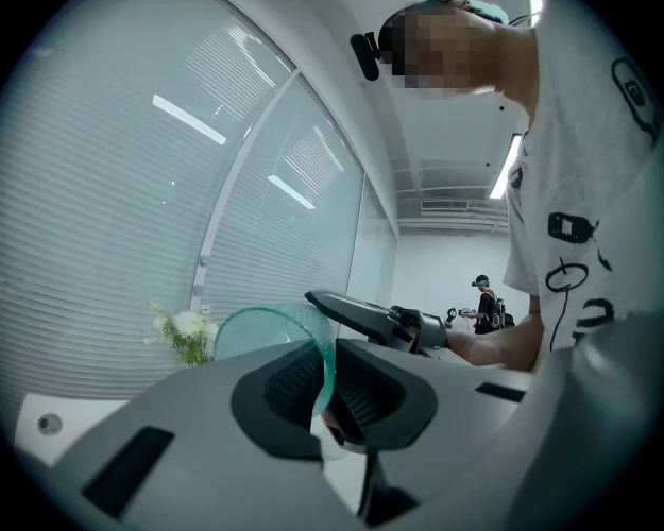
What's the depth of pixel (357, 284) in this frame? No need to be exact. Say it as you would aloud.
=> One hundred fifty-four centimetres
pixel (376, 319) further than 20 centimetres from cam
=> No
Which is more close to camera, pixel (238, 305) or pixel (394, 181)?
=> Pixel (238, 305)
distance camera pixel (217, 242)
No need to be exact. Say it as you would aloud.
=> Forty-eight centimetres
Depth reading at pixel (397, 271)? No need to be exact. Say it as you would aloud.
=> Three hundred thirty-five centimetres
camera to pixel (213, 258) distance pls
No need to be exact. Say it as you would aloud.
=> Forty-seven centimetres
